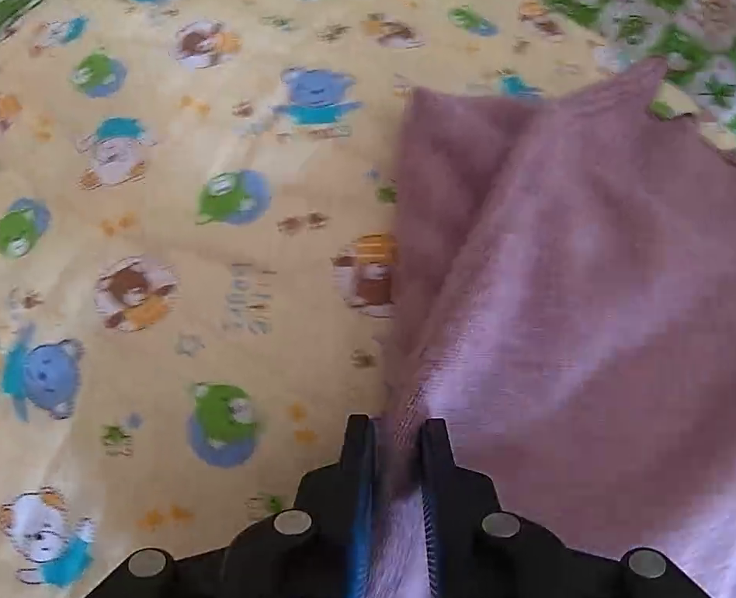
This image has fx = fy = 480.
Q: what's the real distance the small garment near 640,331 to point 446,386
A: ~3.4 inches
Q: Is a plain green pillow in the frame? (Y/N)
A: N
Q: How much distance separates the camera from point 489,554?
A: ~2.8 inches
